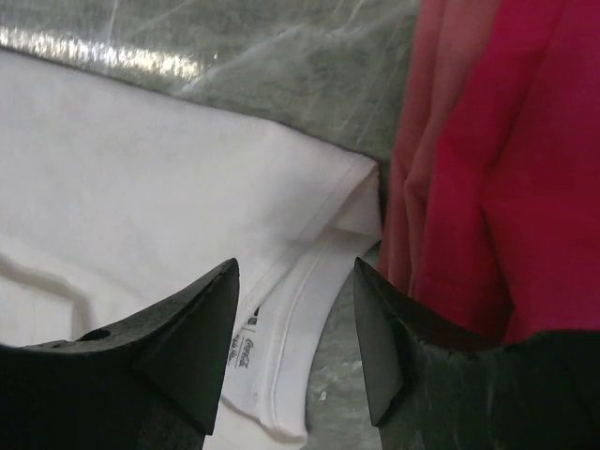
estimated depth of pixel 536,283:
112mm
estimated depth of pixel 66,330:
203mm
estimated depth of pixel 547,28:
109mm
